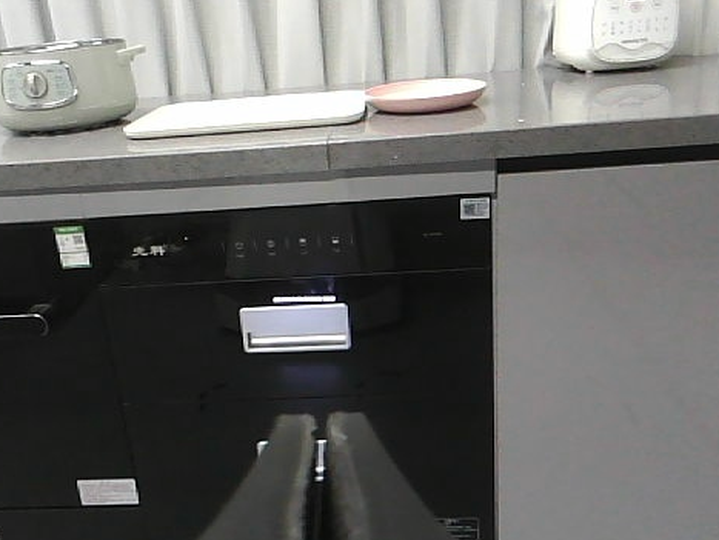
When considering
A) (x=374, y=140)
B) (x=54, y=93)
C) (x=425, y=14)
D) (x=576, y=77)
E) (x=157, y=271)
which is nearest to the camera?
(x=374, y=140)

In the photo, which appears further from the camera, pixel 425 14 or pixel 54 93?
pixel 425 14

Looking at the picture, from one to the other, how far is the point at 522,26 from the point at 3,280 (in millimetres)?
1106

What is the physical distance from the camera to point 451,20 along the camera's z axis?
1597 mm

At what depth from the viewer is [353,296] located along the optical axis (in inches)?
44.57

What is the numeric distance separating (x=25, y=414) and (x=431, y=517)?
125.6cm

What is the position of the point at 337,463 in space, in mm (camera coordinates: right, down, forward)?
(-3, 26, 102)

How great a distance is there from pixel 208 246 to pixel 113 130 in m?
0.309

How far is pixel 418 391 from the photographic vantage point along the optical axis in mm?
1185

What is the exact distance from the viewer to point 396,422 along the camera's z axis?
120.8 cm

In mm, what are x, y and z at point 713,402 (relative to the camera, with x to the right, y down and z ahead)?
(521, 196, 1165)

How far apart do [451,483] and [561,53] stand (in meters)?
0.830

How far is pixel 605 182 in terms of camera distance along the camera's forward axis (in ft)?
3.439

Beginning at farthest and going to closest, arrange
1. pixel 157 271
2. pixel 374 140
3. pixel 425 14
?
pixel 425 14 → pixel 157 271 → pixel 374 140

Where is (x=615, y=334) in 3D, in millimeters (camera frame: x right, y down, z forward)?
(368, 94, 1130)

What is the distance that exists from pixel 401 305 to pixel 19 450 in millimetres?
668

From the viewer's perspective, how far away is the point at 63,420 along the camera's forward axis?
1.202 m

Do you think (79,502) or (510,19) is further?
(510,19)

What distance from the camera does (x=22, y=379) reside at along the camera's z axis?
1.173 m

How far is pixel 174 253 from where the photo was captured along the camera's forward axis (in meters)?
1.117

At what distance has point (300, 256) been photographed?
1.112 m

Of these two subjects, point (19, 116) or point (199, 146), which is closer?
point (199, 146)

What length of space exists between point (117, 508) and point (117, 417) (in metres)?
0.166
